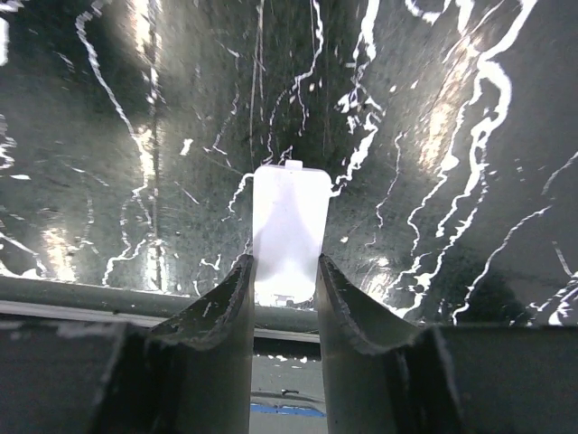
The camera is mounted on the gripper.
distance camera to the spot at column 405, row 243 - 7.1 inches.
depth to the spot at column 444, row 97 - 5.5 inches.
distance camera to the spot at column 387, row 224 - 6.8 inches.
